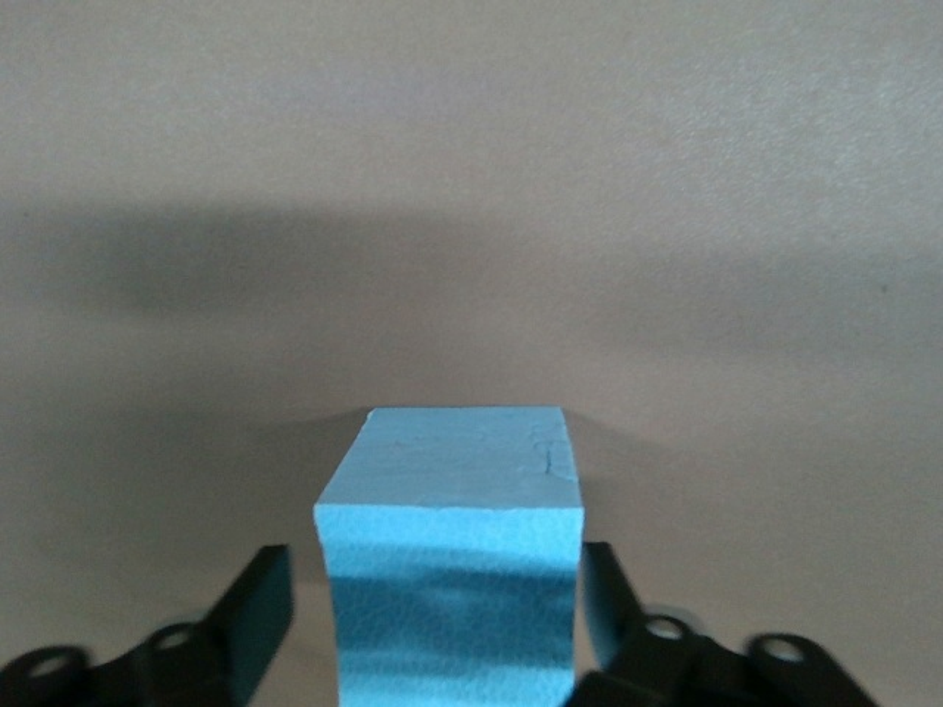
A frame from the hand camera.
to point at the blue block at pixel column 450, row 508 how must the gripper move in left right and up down Right: 5 millimetres, up: 32 millimetres.
